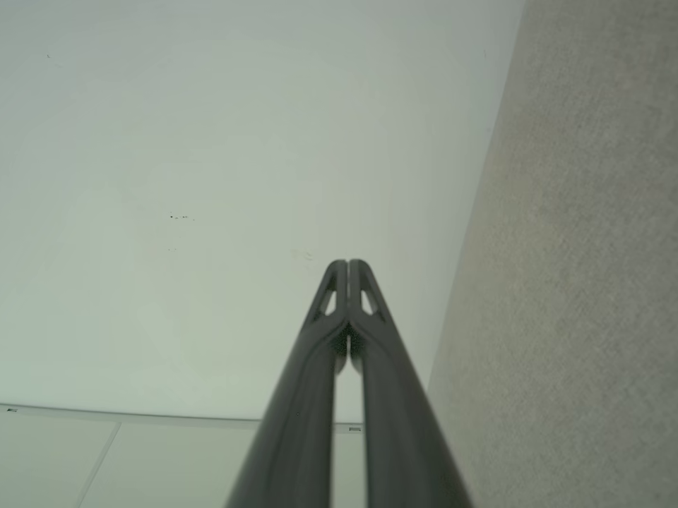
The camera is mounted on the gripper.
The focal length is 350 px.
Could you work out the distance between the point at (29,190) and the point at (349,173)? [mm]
532 mm
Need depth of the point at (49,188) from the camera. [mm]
560 mm
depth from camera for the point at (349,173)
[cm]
54.2 cm
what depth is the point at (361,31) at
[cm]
45.3 cm
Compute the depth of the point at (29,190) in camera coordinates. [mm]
563 mm
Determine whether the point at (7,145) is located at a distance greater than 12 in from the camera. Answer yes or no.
yes
